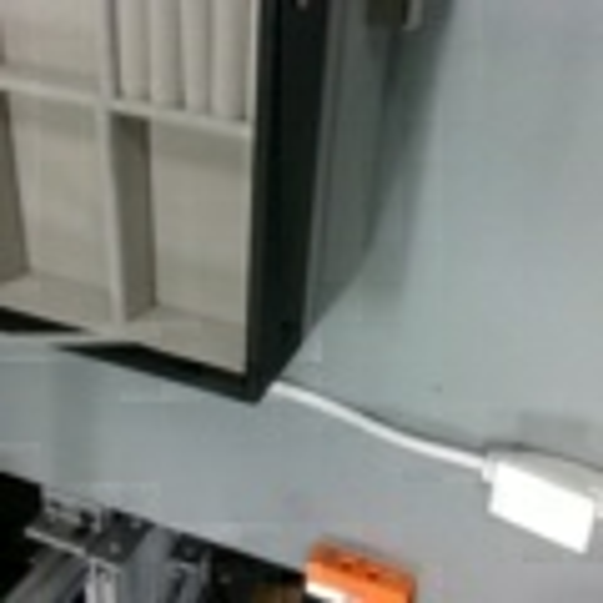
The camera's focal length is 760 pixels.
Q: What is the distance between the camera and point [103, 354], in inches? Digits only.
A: 10.1
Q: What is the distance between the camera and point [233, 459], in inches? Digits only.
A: 16.7
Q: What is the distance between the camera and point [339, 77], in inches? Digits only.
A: 9.5
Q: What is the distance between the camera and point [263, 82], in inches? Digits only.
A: 7.7
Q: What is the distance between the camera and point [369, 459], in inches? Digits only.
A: 15.4
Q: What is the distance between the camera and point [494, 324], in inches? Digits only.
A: 12.9
